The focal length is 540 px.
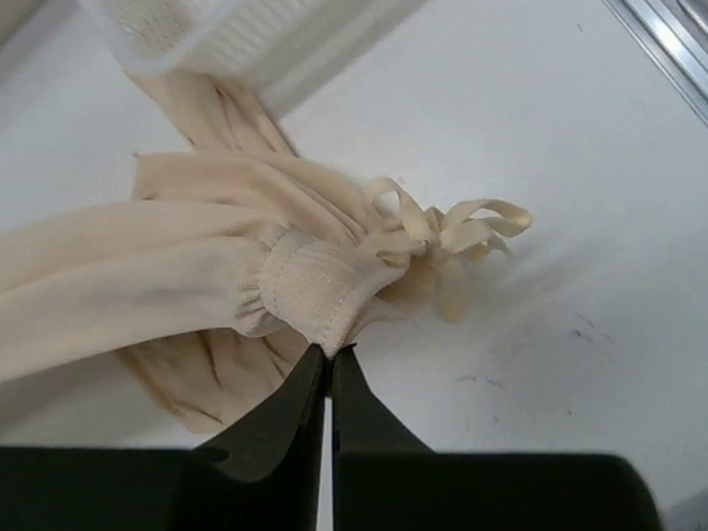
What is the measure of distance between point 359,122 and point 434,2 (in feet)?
0.360

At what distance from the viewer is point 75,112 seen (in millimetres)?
551

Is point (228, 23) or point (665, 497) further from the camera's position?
point (228, 23)

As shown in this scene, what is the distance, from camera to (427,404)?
0.405m

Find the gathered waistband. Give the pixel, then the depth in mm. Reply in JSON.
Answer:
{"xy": [319, 290], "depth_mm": 159}

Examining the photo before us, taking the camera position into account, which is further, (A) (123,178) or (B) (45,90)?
(B) (45,90)

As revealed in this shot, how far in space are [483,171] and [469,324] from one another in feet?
0.380

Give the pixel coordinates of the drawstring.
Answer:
[456,225]

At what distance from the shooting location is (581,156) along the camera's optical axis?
1.267 feet

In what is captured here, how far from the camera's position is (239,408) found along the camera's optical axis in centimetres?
45.1

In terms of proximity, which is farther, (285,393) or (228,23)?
(228,23)

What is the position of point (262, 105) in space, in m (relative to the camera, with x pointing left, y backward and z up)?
(0.081, -0.479, 0.140)

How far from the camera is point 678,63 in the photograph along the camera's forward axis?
0.375m

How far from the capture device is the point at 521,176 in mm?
399

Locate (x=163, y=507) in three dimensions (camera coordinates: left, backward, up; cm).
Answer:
(1.1, -3.1, -1.4)

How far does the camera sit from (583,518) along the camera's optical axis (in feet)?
0.098

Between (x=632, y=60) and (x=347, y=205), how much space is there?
0.228m

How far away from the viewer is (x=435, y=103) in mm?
426

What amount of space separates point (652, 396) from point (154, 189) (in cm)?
44.5
